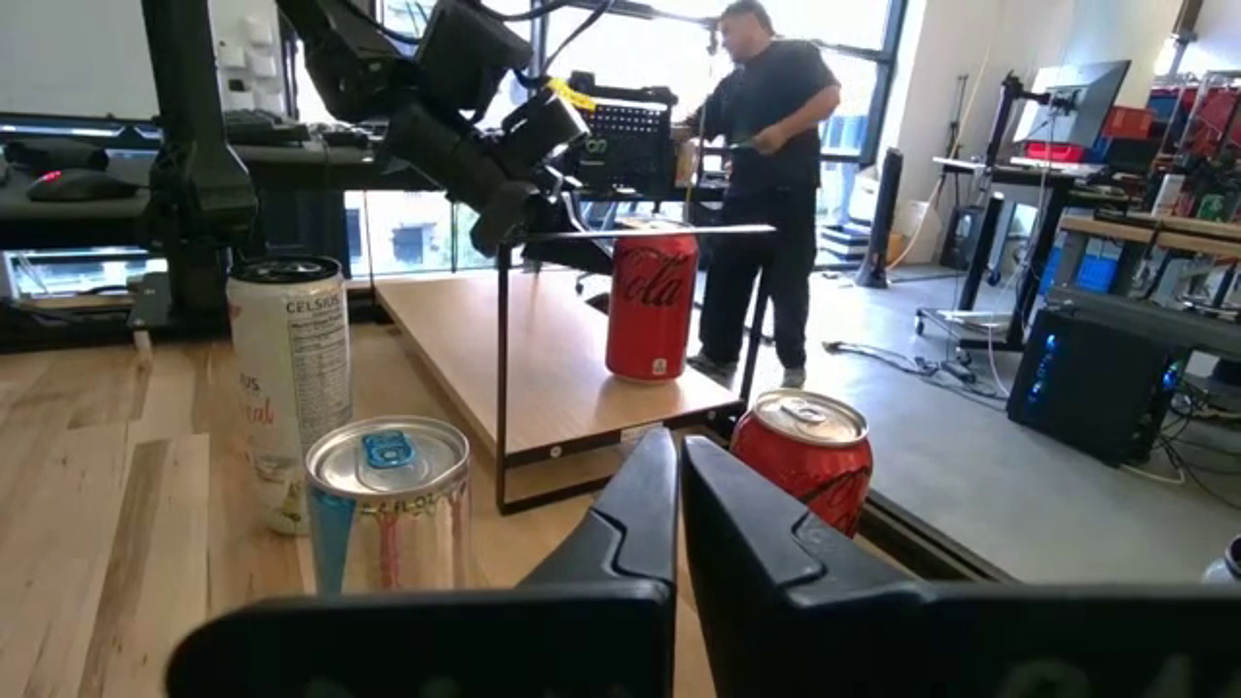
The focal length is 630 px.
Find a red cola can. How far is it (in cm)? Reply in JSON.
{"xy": [656, 260], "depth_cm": 45.0}
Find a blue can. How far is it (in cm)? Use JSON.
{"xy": [390, 464], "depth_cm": 20.7}
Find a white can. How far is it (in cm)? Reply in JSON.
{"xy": [286, 289], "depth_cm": 31.2}
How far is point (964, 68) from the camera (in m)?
4.547
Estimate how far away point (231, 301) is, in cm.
31.7
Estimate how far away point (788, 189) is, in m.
2.279
